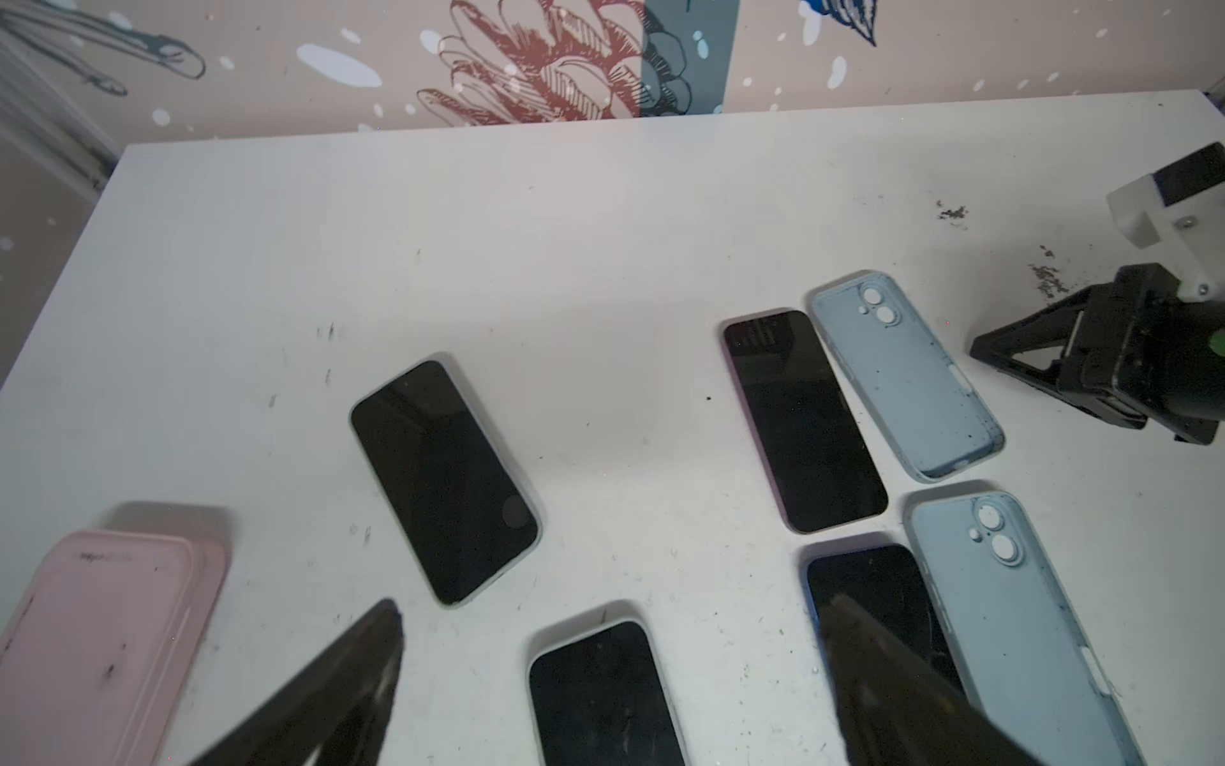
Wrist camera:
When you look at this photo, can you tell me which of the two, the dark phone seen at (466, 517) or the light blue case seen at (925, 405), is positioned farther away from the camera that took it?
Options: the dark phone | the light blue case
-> the light blue case
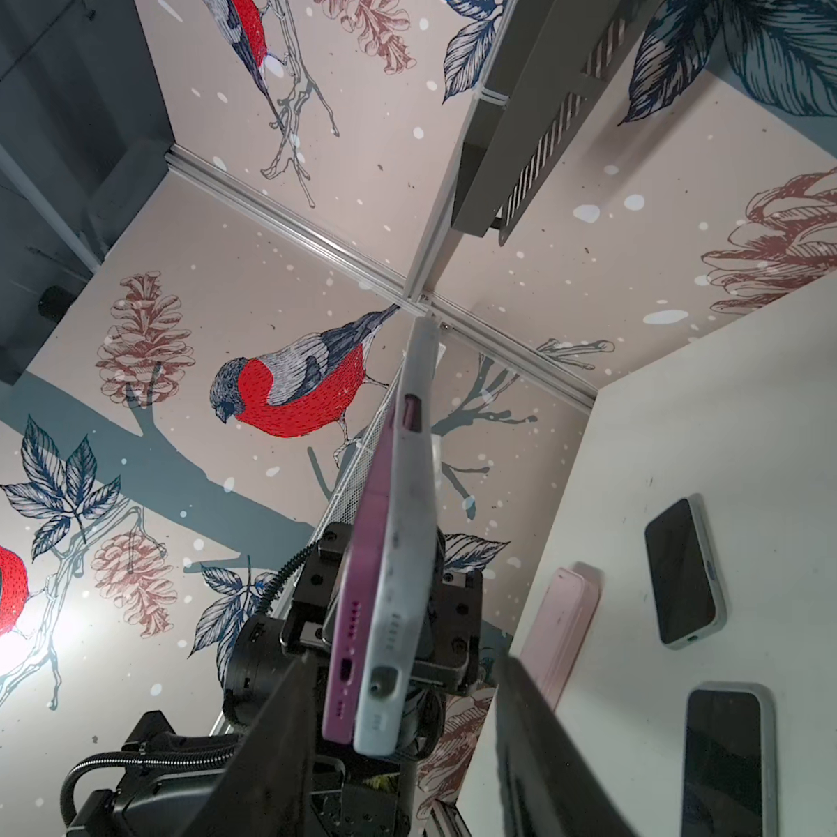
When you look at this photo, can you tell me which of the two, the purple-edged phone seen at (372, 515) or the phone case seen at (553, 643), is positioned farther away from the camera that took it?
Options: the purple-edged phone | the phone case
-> the phone case
